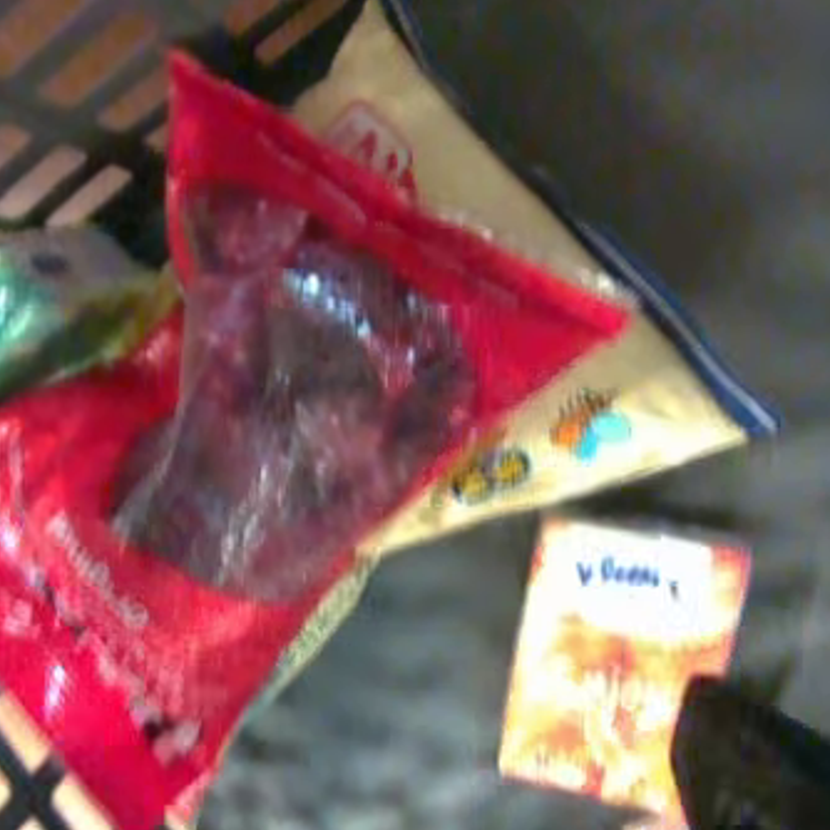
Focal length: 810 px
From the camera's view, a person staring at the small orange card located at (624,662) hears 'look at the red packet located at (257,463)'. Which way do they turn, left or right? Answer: left
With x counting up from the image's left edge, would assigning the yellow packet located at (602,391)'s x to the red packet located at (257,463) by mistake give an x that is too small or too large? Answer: too large
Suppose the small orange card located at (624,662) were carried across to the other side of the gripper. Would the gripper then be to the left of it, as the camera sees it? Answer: no
